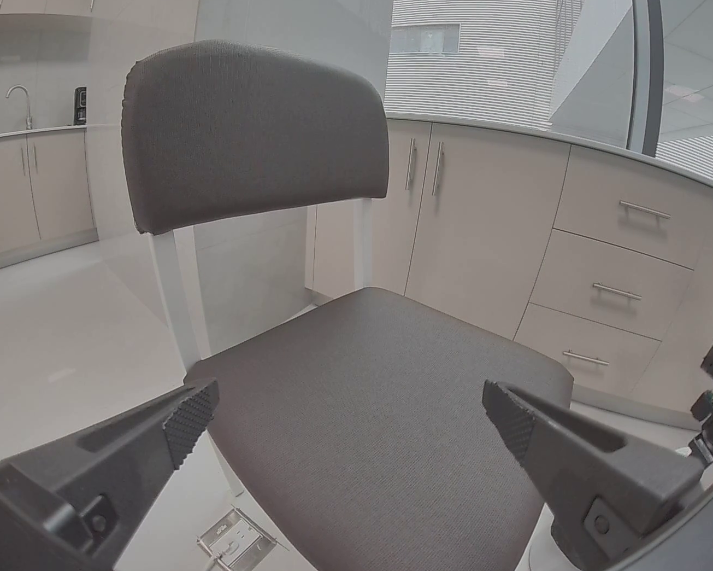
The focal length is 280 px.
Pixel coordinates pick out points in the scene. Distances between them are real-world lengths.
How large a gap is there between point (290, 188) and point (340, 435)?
10.72 inches

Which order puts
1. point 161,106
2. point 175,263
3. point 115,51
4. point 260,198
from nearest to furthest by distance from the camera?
point 161,106 → point 175,263 → point 260,198 → point 115,51

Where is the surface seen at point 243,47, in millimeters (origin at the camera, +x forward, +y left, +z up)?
(223, 120, 248)

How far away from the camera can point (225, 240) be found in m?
0.737

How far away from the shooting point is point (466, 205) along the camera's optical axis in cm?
74.5

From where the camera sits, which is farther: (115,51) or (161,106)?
(115,51)

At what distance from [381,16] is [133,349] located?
1.740 meters

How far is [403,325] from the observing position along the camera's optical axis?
1.380 ft

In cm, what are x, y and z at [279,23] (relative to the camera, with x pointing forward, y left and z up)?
(56.2, 21.0, 71.4)

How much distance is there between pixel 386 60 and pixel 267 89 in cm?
119.9

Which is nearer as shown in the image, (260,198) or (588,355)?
(260,198)

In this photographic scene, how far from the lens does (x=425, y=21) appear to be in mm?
937

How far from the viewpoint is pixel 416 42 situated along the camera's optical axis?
1006mm

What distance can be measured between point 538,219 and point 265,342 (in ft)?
2.347

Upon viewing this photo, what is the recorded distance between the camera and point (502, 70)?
893mm

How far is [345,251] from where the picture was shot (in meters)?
0.999

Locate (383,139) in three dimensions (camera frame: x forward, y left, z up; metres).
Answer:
(0.428, -0.047, 0.239)

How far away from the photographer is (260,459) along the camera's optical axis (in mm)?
219

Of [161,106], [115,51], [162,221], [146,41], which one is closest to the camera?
[161,106]

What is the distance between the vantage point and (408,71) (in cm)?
107.8

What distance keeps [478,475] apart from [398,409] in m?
0.099

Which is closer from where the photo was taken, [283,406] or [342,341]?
[283,406]

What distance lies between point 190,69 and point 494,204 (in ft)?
2.434
